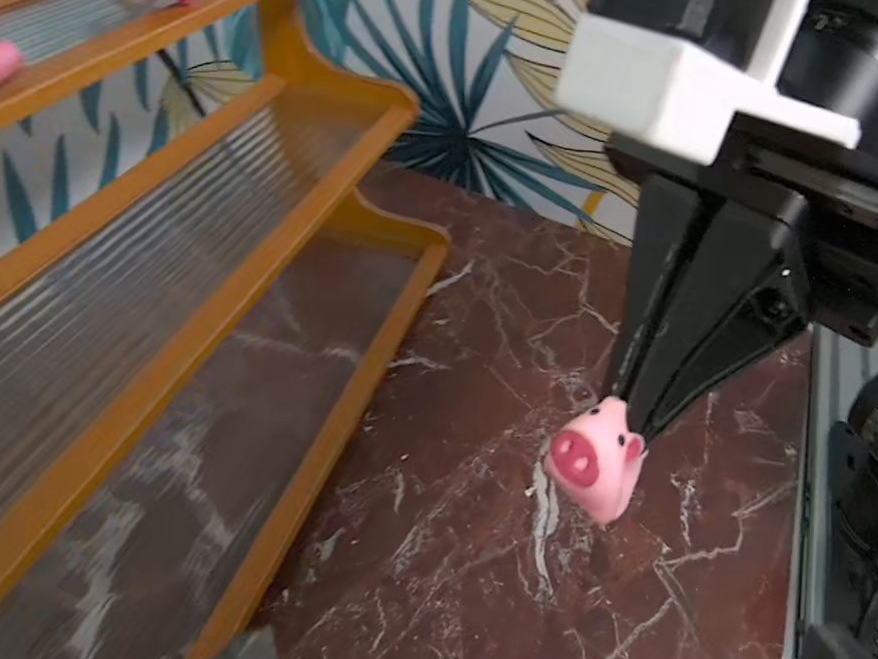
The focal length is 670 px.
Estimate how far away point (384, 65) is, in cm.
84.8
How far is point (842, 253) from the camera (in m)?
0.205
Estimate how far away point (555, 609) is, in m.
0.448
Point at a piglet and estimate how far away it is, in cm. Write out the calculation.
Pixel: (592, 463)
Endpoints: (569, 422), (633, 486)
Size in the image = √((633 − 569)² + (486 − 422)²) = 91 px
Real size ≈ 2.8 cm
Distance = focal length × real size / size in the image = 670 × 2.8 / 91 = 20.6 cm
